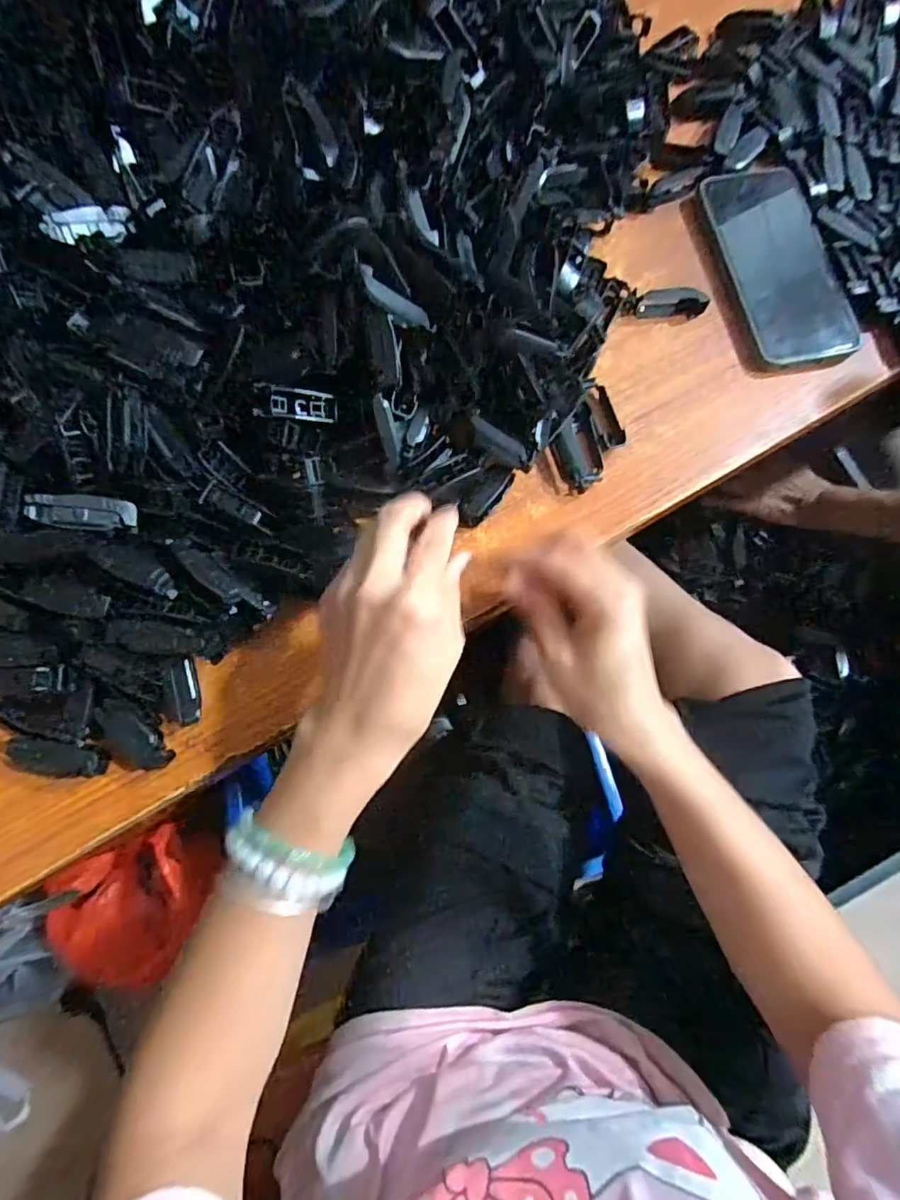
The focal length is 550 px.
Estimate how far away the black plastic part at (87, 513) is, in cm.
28.7
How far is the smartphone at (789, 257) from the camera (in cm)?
40.7
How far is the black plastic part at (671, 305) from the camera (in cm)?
39.8
